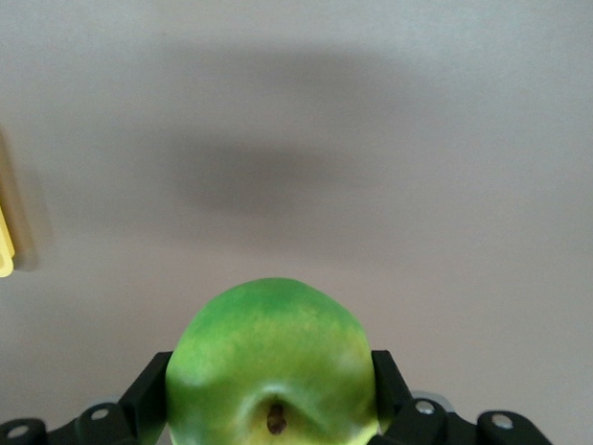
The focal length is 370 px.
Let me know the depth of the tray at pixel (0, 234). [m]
About 0.55m.
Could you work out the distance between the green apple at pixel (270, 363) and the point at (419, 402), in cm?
About 5cm.
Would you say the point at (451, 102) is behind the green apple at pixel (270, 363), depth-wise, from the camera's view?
Yep.
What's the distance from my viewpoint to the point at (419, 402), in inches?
About 4in.
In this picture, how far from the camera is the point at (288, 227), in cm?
About 50cm.
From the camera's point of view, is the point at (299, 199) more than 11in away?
Yep.
